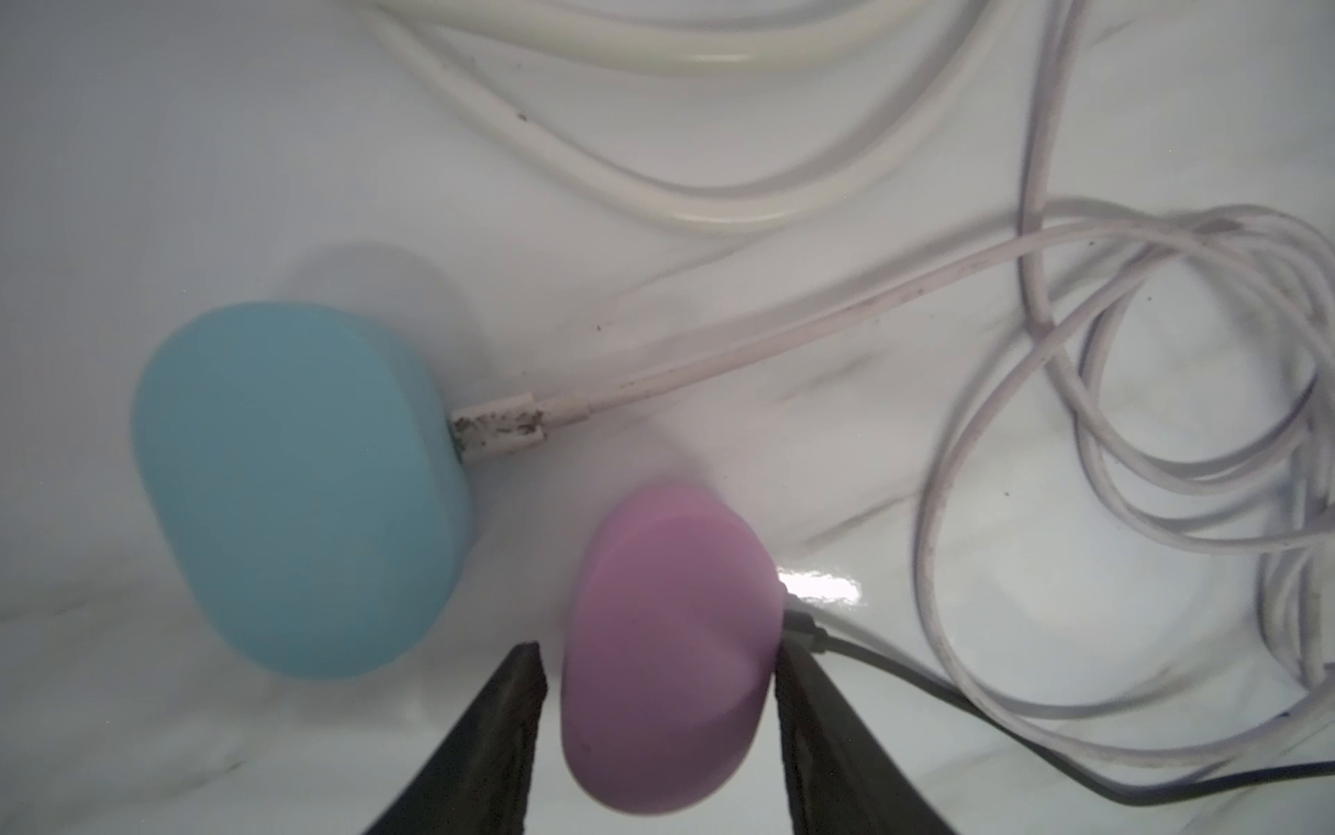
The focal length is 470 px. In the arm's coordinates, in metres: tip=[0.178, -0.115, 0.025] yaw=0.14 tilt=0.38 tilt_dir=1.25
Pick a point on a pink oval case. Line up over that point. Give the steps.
Pink oval case: at (671, 651)
Going straight down, the gripper lands at: (661, 672)
Offset right in the picture ≈ -0.001 m
Offset up in the picture ≈ 0.010 m
Picture right, in the arm's axes = (cos(yaw), sin(yaw)) = (cos(0.14), sin(0.14)) = (0.990, 0.140)
Picture up, in the arm's axes = (-sin(yaw), cos(yaw)) = (-0.140, 0.990)
Move = offset right * picture right + offset up * picture up = -0.001 * (0.990, 0.140) + 0.010 * (-0.140, 0.990) = (-0.002, 0.010) m
Target = tip + move = (0.178, -0.115) + (-0.002, 0.010) = (0.176, -0.105) m
Distance to move = sqrt((-0.002)^2 + 0.010^2) = 0.010 m
Lined up before the move (within 0.02 m)? 0.010 < 0.02, so yes
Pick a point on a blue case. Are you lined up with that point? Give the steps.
Blue case: at (297, 491)
Going straight down, the gripper lands at: (661, 672)
Offset right in the picture ≈ -0.058 m
Offset up in the picture ≈ 0.041 m
Picture right, in the arm's axes = (cos(yaw), sin(yaw)) = (cos(0.14), sin(0.14)) = (0.990, 0.140)
Picture up, in the arm's axes = (-sin(yaw), cos(yaw)) = (-0.140, 0.990)
Move = offset right * picture right + offset up * picture up = -0.058 * (0.990, 0.140) + 0.041 * (-0.140, 0.990) = (-0.063, 0.032) m
Target = tip + move = (0.178, -0.115) + (-0.063, 0.032) = (0.115, -0.083) m
Distance to move = sqrt((-0.063)^2 + 0.032^2) = 0.071 m
Lined up (within 0.02 m)? 0.071 >= 0.02, so no
